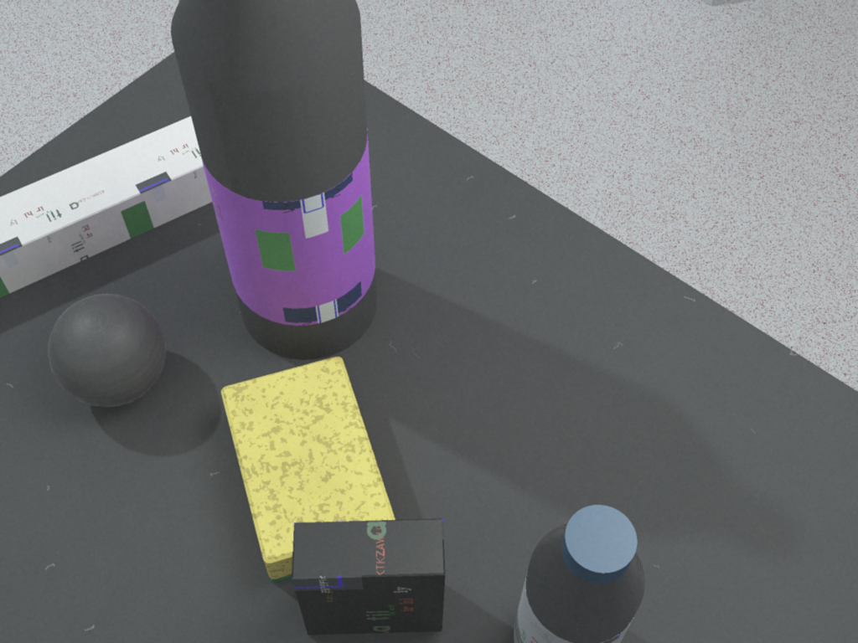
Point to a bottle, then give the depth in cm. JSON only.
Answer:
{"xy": [582, 581], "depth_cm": 46.0}

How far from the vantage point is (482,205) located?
742 millimetres

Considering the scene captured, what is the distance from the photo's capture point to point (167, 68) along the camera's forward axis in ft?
2.662

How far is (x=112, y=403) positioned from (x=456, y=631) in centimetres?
23.6

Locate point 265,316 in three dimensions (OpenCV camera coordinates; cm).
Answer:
(-9.7, -0.3, 64.1)

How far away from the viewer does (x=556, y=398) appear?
661 millimetres

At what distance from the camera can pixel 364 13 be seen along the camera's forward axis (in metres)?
2.005

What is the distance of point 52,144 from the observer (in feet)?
2.525

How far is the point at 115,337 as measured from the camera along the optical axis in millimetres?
608

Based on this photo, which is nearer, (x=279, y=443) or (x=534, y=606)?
(x=534, y=606)

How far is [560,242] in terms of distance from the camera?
2.381ft

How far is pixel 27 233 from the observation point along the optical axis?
679 millimetres

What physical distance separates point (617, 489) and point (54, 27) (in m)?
1.691

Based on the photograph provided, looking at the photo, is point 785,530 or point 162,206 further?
point 162,206

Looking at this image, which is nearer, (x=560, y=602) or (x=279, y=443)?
(x=560, y=602)

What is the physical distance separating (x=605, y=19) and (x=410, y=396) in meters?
1.508

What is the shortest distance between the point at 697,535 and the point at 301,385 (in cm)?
24.2

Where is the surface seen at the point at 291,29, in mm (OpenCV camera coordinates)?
(-60, -127, 469)
